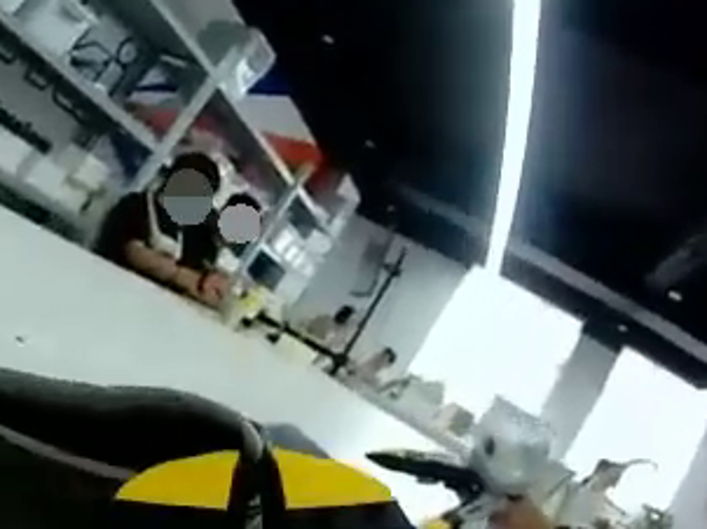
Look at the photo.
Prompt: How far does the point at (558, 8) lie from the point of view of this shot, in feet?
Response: 7.8 feet

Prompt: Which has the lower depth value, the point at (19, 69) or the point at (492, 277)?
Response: the point at (19, 69)

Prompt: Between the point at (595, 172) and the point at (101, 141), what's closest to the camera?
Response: the point at (101, 141)

